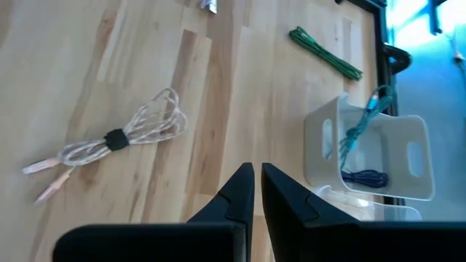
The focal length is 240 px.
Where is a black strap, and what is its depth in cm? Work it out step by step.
Pixel: (117, 142)
Edges: (111, 131), (120, 148)
Size in pixels = √((120 − 111)² + (148 − 131)²) = 19 px
Physical size ≈ 2.2 cm
Depth = focal length × physical size ÷ size in pixels = 240 × 2.2 ÷ 19 = 27.8 cm
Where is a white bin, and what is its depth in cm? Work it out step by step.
Pixel: (390, 151)
Edges: (304, 137), (430, 152)
Size in pixels = √((430 − 304)² + (152 − 137)²) = 127 px
Physical size ≈ 20.7 cm
Depth = focal length × physical size ÷ size in pixels = 240 × 20.7 ÷ 127 = 39.1 cm
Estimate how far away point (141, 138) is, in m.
0.291
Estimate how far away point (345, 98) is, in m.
0.348
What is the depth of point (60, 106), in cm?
26.7
